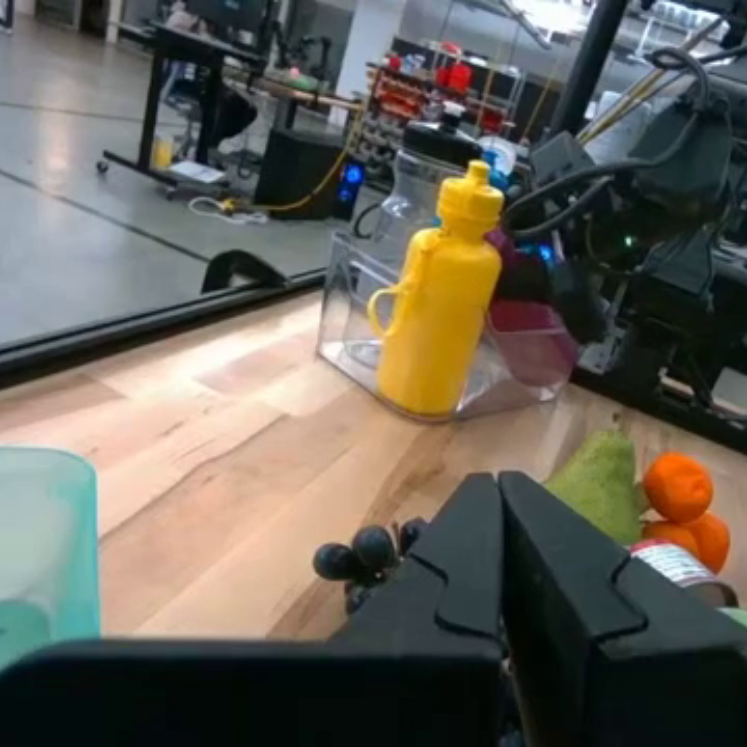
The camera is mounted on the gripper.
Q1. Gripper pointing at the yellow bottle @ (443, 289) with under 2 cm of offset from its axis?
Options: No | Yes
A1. No

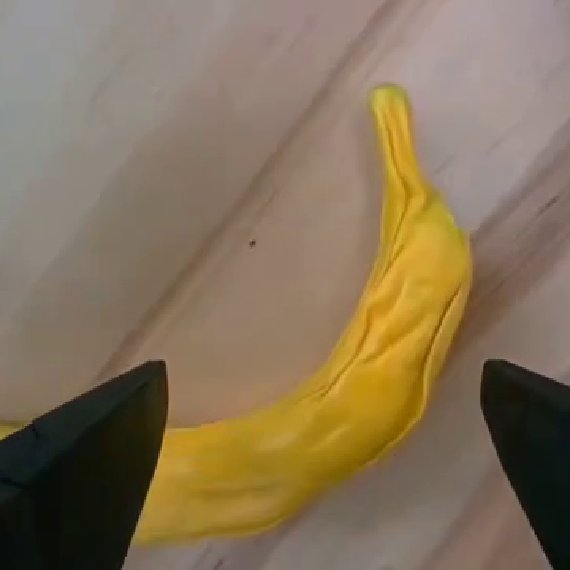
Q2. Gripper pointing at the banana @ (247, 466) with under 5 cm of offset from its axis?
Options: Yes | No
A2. Yes

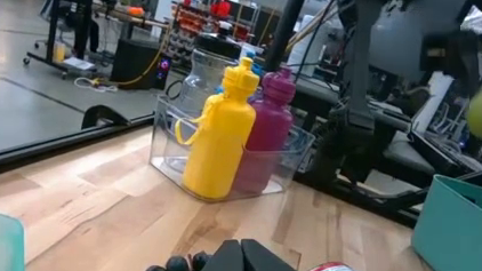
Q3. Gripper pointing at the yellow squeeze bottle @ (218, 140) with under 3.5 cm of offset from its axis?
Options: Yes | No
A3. No

